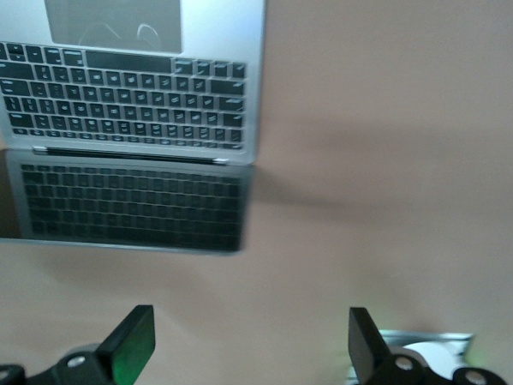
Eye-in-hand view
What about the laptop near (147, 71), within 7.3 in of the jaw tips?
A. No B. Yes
A
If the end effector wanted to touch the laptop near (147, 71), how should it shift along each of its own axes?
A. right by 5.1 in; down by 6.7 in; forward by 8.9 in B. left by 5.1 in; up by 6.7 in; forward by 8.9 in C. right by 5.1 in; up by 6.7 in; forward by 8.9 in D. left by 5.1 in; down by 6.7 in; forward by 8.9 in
B
